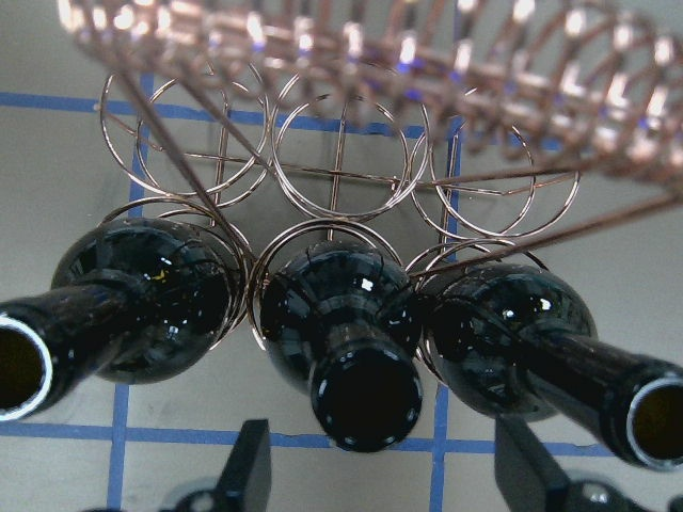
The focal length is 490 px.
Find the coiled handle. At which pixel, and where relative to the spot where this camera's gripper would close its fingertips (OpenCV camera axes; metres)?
(427,75), offset (0.000, -0.084, -0.092)

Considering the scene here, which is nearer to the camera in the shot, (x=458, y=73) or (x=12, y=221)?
(x=458, y=73)

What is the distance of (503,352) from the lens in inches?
7.96

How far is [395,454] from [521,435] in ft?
0.852

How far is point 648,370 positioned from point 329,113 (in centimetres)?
29.7

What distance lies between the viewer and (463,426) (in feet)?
1.243

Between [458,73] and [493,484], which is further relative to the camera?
[493,484]

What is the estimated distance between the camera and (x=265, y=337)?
22.3 centimetres

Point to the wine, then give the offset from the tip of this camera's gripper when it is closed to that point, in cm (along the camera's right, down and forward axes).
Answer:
[358, 353], offset (-0.8, -3.6, -4.0)

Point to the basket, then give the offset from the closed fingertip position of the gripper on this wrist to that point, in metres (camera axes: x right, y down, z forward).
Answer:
(332,160), offset (-0.022, -0.131, 0.217)

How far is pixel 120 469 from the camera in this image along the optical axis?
1.174 ft

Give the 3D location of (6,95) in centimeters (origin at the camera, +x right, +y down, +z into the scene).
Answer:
(-24.9, -11.5, 35.8)

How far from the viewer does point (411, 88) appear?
2.70 inches

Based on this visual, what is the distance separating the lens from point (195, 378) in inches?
14.31

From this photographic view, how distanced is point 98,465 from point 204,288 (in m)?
0.238

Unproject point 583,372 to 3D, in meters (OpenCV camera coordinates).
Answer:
(0.071, 0.036, 0.149)

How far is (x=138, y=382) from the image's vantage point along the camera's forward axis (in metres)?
0.204

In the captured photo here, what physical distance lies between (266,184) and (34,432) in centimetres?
24.6

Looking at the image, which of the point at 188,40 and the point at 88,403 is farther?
the point at 88,403

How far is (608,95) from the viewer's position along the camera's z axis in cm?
9.8
